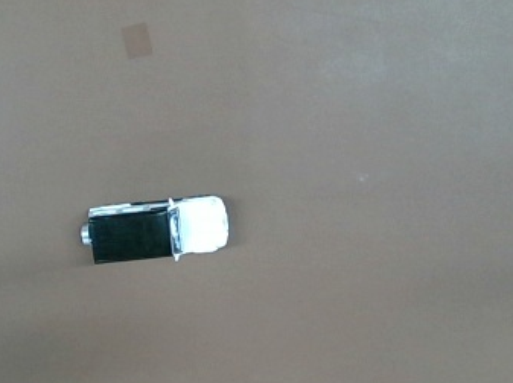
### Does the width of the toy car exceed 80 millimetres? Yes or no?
No.

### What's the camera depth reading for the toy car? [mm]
Roughly 528 millimetres.

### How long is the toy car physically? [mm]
Roughly 133 millimetres.

